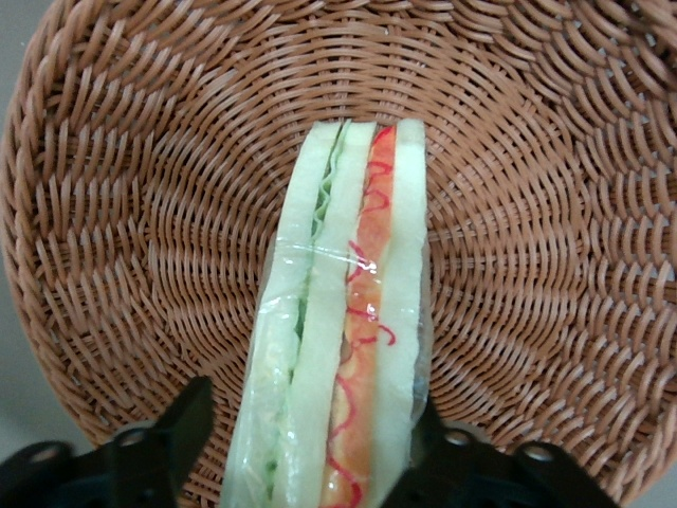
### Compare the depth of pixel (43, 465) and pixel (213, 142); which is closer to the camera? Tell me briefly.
pixel (43, 465)

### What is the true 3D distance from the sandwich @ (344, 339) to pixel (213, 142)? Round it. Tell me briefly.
About 13 cm, straight-line.

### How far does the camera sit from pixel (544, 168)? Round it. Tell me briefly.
That's 18 cm.

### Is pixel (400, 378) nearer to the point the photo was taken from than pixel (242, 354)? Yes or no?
yes

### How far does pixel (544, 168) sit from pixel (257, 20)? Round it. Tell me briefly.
Straight line: 14 cm.

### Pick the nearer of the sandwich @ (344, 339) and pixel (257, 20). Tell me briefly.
The sandwich @ (344, 339) sits closer.

